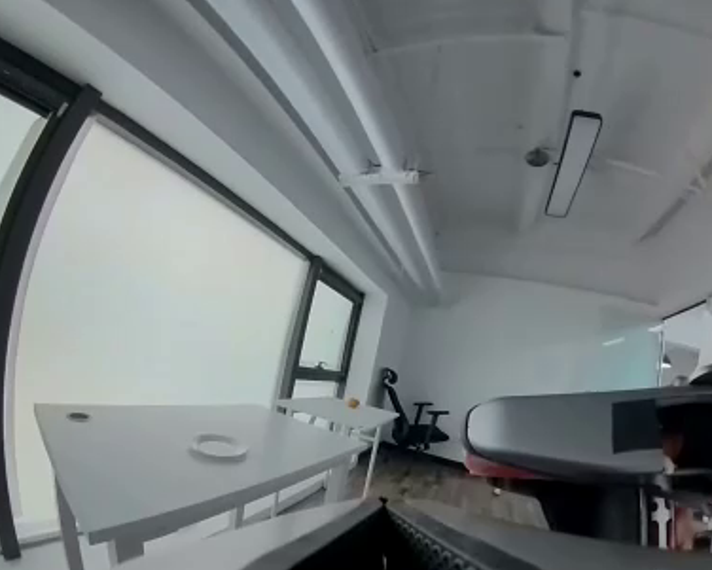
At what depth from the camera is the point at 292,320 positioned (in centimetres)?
213.3

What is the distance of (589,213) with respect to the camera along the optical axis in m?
2.734

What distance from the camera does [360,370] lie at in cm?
276.2

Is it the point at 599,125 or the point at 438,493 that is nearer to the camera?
the point at 599,125

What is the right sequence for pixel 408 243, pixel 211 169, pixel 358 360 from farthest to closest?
pixel 358 360 > pixel 408 243 > pixel 211 169

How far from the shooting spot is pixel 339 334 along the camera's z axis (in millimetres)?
2763

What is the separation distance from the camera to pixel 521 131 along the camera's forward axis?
228.3cm

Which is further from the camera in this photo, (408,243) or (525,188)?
(525,188)

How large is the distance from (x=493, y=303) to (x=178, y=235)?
3.374 metres

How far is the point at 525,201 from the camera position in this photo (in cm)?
305.7

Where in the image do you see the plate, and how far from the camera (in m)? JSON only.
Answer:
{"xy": [222, 449], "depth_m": 0.625}

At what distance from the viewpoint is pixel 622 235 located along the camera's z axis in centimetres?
277.9

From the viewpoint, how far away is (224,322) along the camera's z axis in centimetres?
160.5

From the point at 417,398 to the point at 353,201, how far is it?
2550 mm

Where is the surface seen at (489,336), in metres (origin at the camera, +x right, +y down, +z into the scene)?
(1.666, 0.592, 3.294)

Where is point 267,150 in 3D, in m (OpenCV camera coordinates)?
(-0.413, -0.642, 1.335)

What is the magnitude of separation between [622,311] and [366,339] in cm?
322.7

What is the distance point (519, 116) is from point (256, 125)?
84.12 inches
